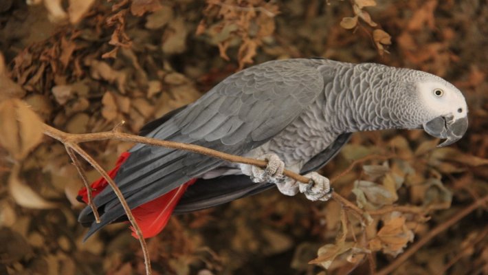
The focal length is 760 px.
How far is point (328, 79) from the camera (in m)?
0.665
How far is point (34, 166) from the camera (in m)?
0.699
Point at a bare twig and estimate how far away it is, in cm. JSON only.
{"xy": [84, 182], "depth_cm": 55.1}
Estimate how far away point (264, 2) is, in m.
0.780
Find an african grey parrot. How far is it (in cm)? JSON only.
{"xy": [271, 133], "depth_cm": 62.8}
